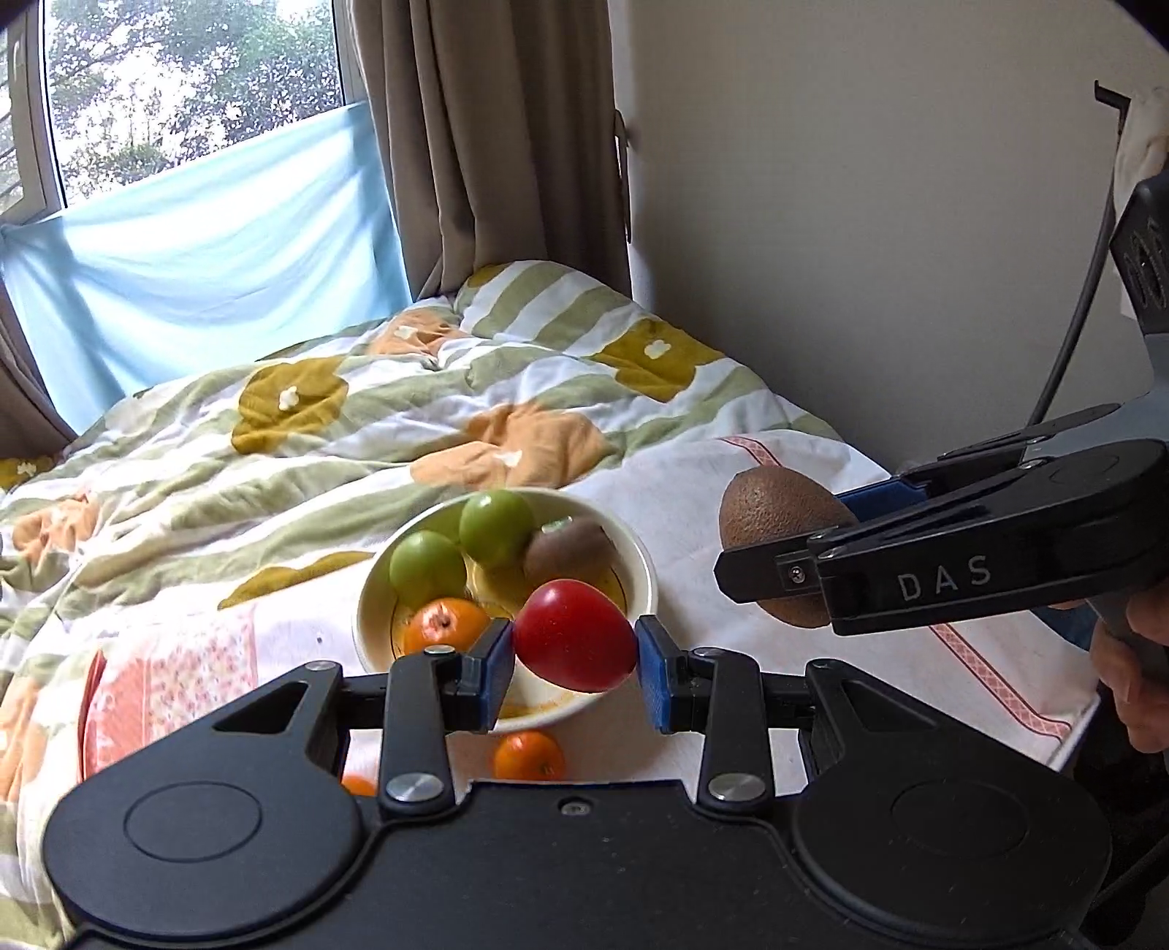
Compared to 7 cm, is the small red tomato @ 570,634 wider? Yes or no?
no

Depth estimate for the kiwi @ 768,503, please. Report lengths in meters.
The kiwi @ 768,503 sits about 0.178 m away.

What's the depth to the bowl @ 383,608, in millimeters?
Maybe 359 mm.

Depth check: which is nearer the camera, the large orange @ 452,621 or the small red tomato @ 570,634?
Going with the small red tomato.

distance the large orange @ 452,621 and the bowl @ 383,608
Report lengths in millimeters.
Around 81 mm, point to point.

